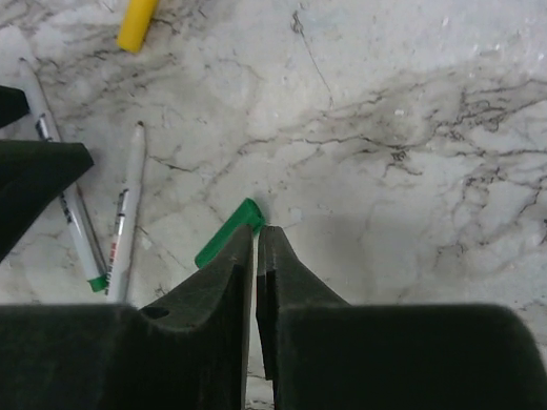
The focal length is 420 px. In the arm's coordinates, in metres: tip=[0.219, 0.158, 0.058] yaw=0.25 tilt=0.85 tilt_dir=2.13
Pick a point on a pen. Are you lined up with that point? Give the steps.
Pen: pixel (72, 204)
Where the gripper would land if lowered vertically: (291, 214)
Offset right in the picture ≈ -0.123 m
Offset up in the picture ≈ 0.000 m
Picture right, in the arm's axes = (cos(yaw), sin(yaw)) = (cos(0.25), sin(0.25)) = (0.969, 0.247)
Picture up, in the arm's axes = (-sin(yaw), cos(yaw)) = (-0.247, 0.969)
Move = offset right × picture right + offset up × picture up = -0.123 × (0.969, 0.247) + 0.000 × (-0.247, 0.969) = (-0.119, -0.030) m
Target = tip + move = (0.219, 0.158) + (-0.119, -0.030) = (0.100, 0.128) m
Length of the move = √((-0.119)² + (-0.030)²) = 0.123 m
Lined up (within 0.02 m)? 0.123 ≥ 0.02, so no
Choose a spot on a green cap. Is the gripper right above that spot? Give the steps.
Green cap: pixel (247, 214)
Where the gripper would land if lowered vertically: (291, 214)
Offset right in the picture ≈ -0.020 m
Offset up in the picture ≈ 0.000 m
Picture right, in the arm's axes = (cos(yaw), sin(yaw)) = (cos(0.25), sin(0.25)) = (0.969, 0.247)
Picture up, in the arm's axes = (-sin(yaw), cos(yaw)) = (-0.247, 0.969)
Move = offset right × picture right + offset up × picture up = -0.020 × (0.969, 0.247) + 0.000 × (-0.247, 0.969) = (-0.019, -0.005) m
Target = tip + move = (0.219, 0.158) + (-0.019, -0.005) = (0.200, 0.153) m
Length of the move = √((-0.019)² + (-0.005)²) = 0.01965 m
Lined up (within 0.02 m)? 0.01965 < 0.02, so yes
